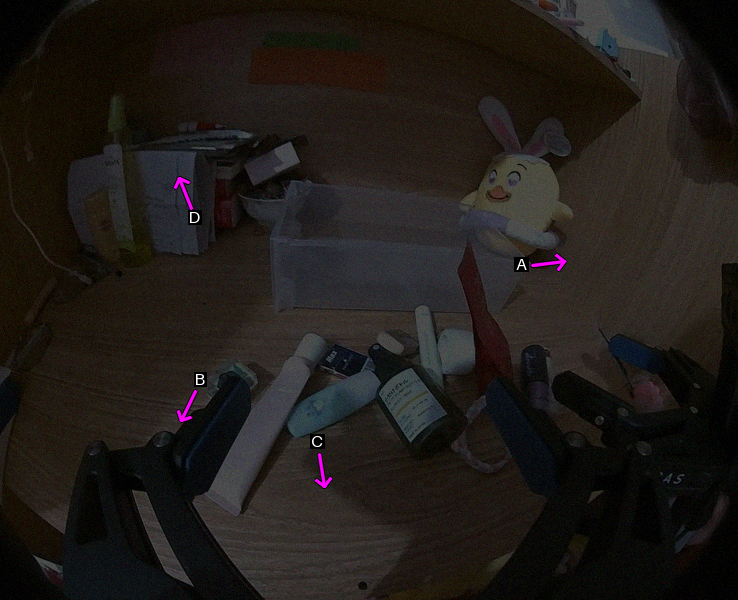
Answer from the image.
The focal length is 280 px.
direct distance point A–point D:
57.3 centimetres.
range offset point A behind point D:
15.8 centimetres.
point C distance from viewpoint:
14.5 centimetres.
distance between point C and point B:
11.0 centimetres.
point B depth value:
15.5 centimetres.
